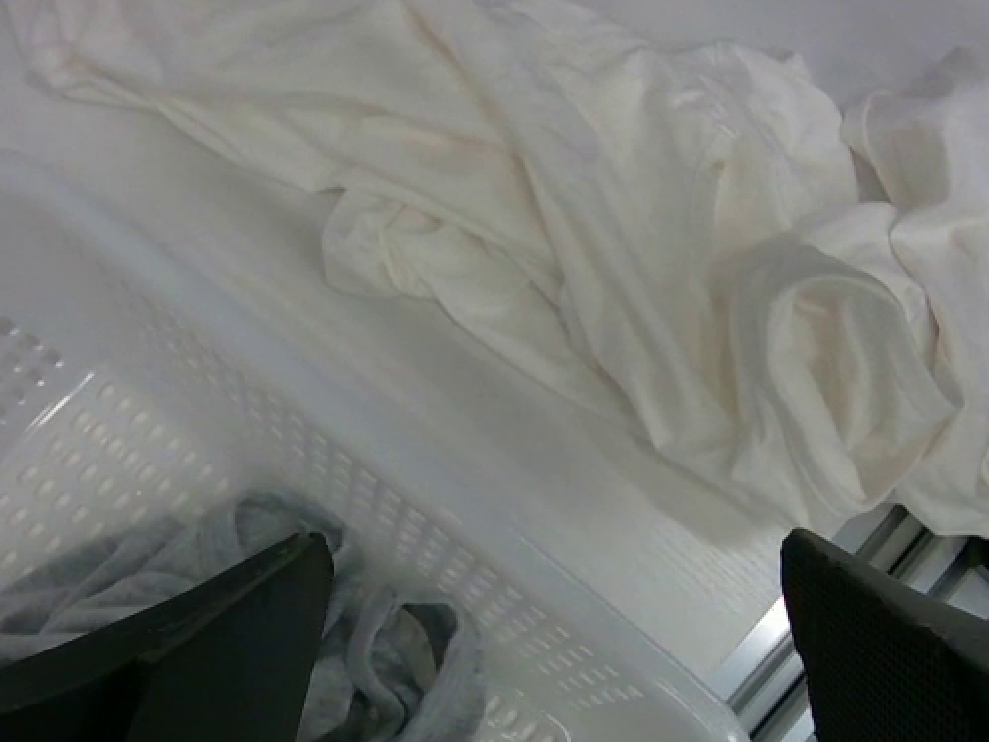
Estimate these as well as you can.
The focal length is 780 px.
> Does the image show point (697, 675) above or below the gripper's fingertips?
below
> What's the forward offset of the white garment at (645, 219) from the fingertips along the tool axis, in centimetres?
20.5cm
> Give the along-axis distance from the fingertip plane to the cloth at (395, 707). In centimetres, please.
3.4cm
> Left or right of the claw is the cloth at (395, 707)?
left
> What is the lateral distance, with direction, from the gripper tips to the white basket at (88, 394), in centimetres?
left: 20.2cm
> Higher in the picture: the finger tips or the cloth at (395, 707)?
the finger tips
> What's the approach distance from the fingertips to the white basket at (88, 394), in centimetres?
15.3cm
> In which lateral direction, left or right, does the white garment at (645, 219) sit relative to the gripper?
right
